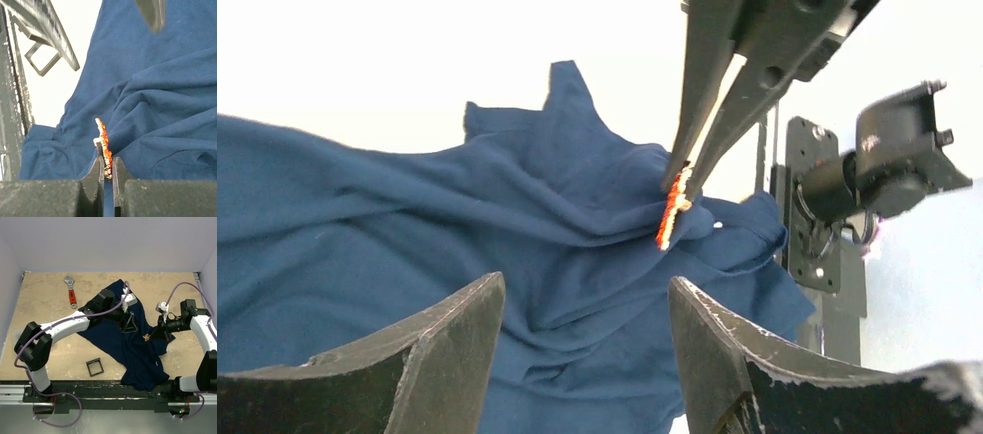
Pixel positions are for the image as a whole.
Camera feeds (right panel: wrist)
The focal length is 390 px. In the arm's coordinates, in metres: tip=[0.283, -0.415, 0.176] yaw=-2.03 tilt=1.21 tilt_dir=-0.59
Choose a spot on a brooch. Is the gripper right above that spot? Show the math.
Brooch: at (671, 209)
Spot straight below the gripper: (527, 317)
Error right in the image ≈ 0.048 m
Error up in the image ≈ 0.043 m
Image right, in the arm's axes = (cos(yaw), sin(yaw)) = (cos(-2.03), sin(-2.03)) = (-0.443, -0.896)
Image up, in the arm's axes = (-sin(yaw), cos(yaw)) = (0.896, -0.443)
Move = error right × image right + error up × image up = 0.048 × (-0.443, -0.896) + 0.043 × (0.896, -0.443) = (0.017, -0.062) m
Target = tip + move = (0.283, -0.415) + (0.017, -0.062) = (0.300, -0.477) m
Length of the move = √(0.017² + (-0.062)²) = 0.064 m
Lined up (within 0.02 m)? 0.064 ≥ 0.02, so no
